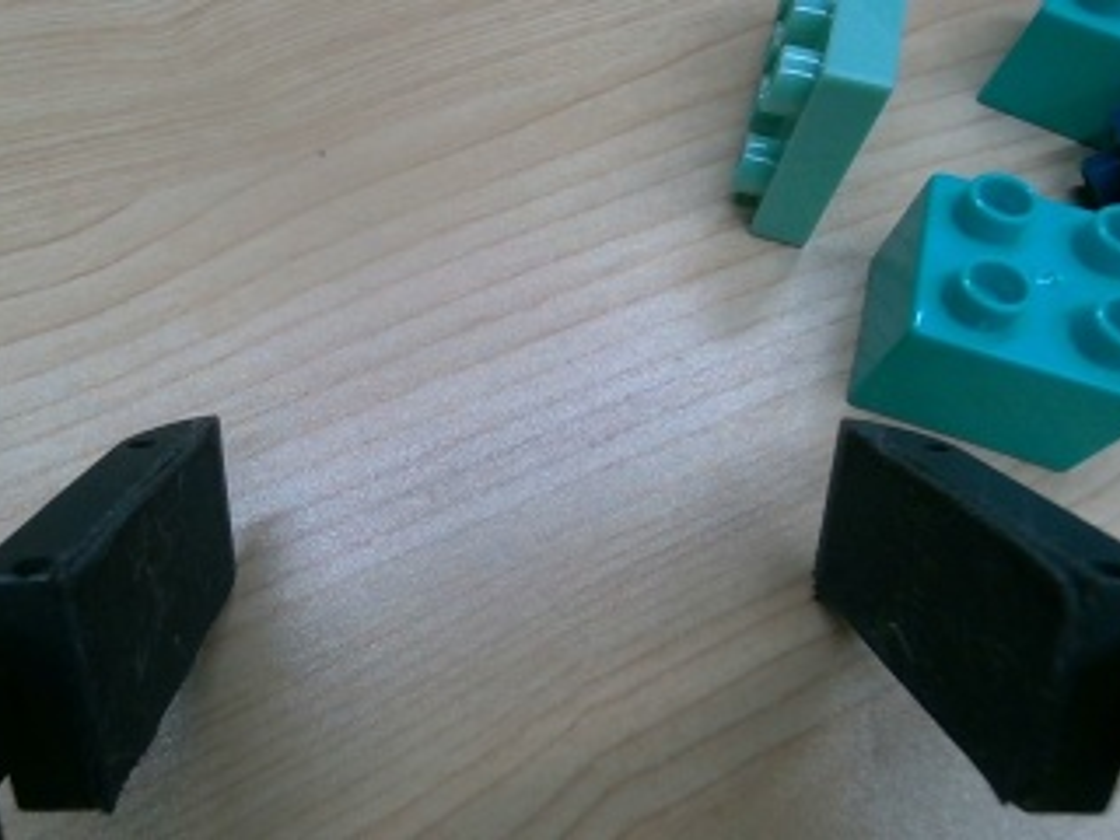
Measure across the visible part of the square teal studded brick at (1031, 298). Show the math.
Real span ≈ 3.6 cm
Edge pixels: (992, 446), (1057, 203)
Span in pixels = sqrt((1057 - 992)^2 + (446 - 203)^2) = 252 px
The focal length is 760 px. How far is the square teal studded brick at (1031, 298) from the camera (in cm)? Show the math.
Depth = focal length * real span / span in pixels = 760 * 3.6 / 252 = 10.9 cm
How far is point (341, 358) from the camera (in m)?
0.119
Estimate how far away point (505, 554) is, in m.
0.104
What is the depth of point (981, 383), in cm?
10.1
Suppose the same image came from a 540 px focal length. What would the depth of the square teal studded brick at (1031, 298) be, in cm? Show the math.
Depth = focal length * real span / span in pixels = 540 * 3.6 / 252 = 7.7 cm
